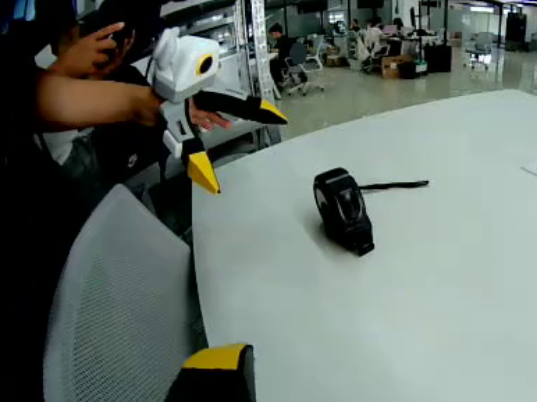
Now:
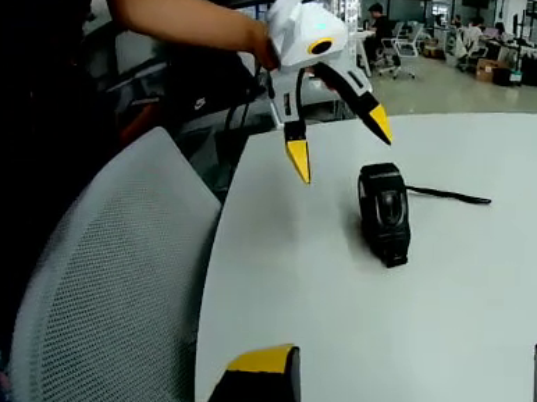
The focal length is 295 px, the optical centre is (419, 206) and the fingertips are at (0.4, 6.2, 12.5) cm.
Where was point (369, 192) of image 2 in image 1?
[328, 195]
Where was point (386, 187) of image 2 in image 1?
[342, 187]
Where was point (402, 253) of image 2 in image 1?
[369, 241]
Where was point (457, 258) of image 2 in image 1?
[415, 235]
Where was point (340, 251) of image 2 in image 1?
[311, 252]
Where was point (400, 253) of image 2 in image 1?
[367, 241]
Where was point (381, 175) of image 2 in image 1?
[335, 179]
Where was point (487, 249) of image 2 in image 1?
[438, 222]
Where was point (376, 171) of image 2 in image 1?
[329, 177]
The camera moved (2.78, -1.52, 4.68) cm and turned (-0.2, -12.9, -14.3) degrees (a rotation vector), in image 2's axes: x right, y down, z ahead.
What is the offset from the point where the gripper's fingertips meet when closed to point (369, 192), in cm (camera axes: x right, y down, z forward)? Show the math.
Match in image 1: (328, 195)
Lens distortion: too large to triangulate
Depth by eye ~ 30.2 cm
Right of the camera = (x - centre x) * depth / focal length = (369 - 419) * 30.2 / 295 = -5.1 cm
Down from the camera = (y - centre y) * depth / focal length = (192 - 206) * 30.2 / 295 = -1.4 cm
From the fingertips = (right, down, depth) - fingertips = (-5.1, -1.4, 30.2) - (0.4, 6.2, 12.5) = (-5.5, -7.6, 17.7) cm
Between the fingers? no
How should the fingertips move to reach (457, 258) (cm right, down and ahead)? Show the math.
Match in image 1: (415, 235)
Lens distortion: small
Without the rotation = (415, 235) rotated by (0.2, 12.9, 14.3) degrees = (474, 241)
Parallax in x = 474 - 457 = 17 px
Pixels from centre = 474 - 419 = 55 px
Depth = (focal length * move right - pixels from centre * move ahead) / parallax = (295 * 2.78 - 55 * 4.68) / 17 = (820.1 - 257.4) / 17 = 562.7 / 17 = 33.1 cm
Right of the camera = (x - centre x) * depth / focal length = (457 - 419) * 33.1 / 295 = 4.3 cm
Down from the camera = (y - centre y) * depth / focal length = (258 - 206) * 33.1 / 295 = 5.8 cm
From the fingertips = (right, down, depth) - fingertips = (4.3, 5.8, 33.1) - (0.4, 6.2, 12.5) = (3.9, -0.4, 20.6) cm
Between the fingers? no
